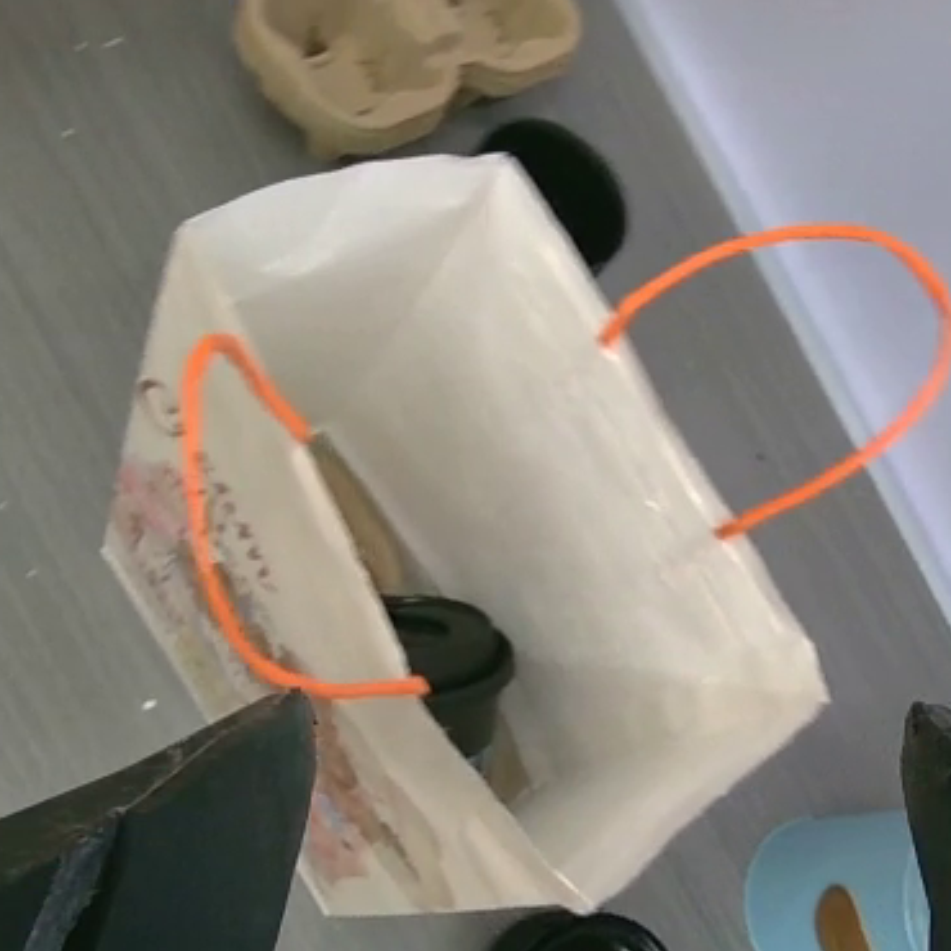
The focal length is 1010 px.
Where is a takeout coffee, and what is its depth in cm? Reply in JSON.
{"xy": [445, 659], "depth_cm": 42.7}
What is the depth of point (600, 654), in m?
0.42
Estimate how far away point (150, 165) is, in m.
0.54
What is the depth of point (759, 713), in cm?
33.8
